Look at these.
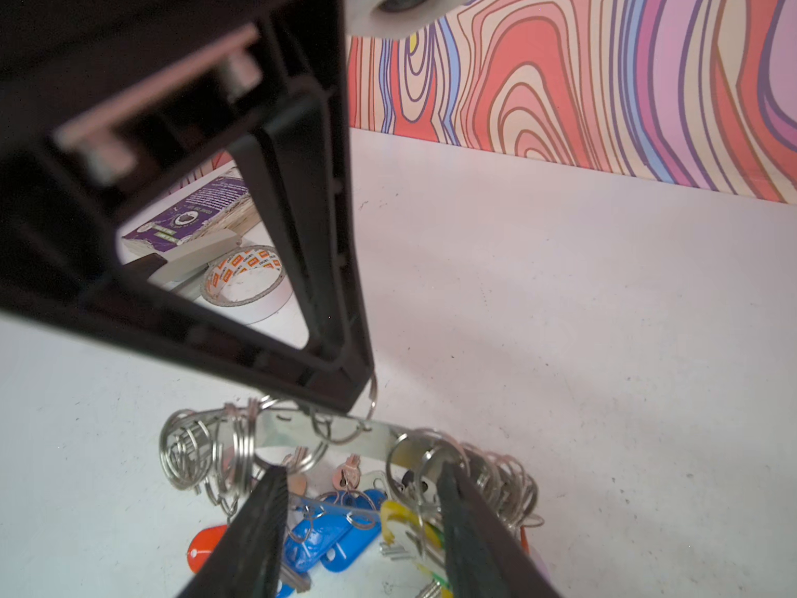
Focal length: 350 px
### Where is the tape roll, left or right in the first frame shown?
Left

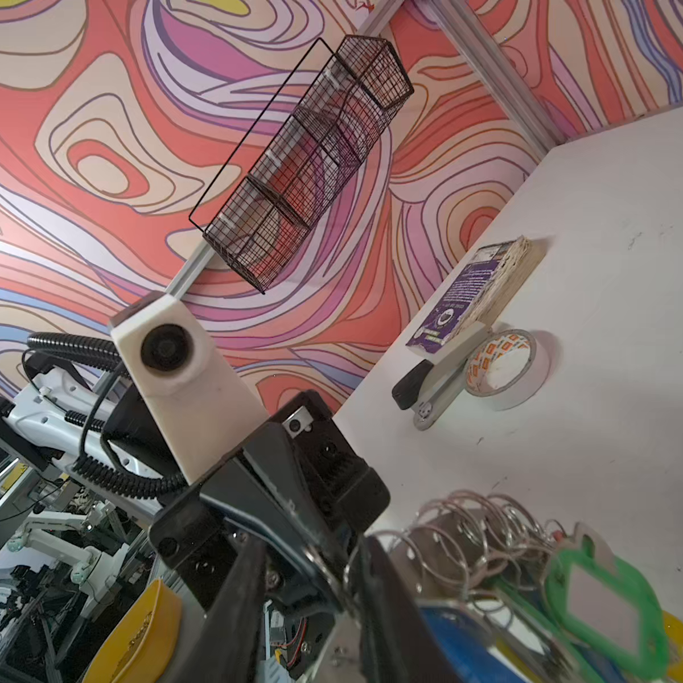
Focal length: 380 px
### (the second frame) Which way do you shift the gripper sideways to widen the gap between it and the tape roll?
Left

